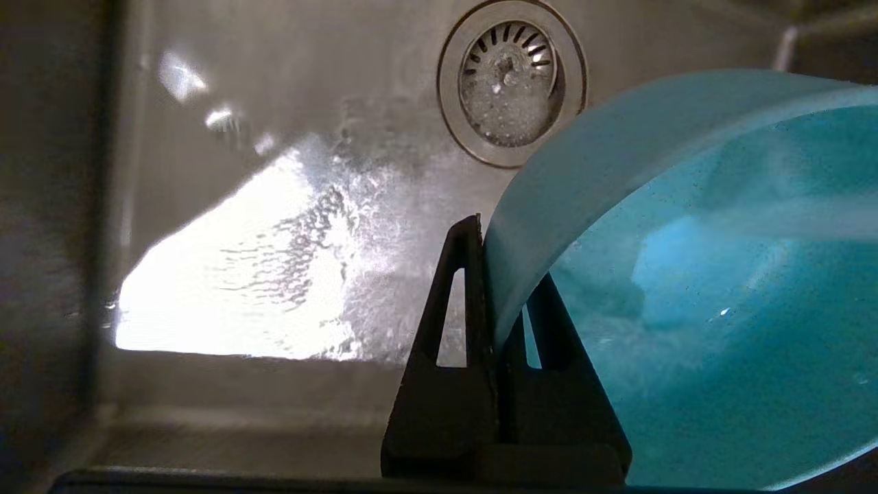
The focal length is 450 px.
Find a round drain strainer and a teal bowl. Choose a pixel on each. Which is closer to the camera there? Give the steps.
Round drain strainer: at (510, 67), depth ≈ 30.1 cm
Teal bowl: at (702, 186), depth ≈ 13.4 cm
Compare the depths: 13.4 < 30.1
Answer: teal bowl
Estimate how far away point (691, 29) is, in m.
0.336
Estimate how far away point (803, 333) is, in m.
0.142
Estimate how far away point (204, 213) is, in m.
0.270
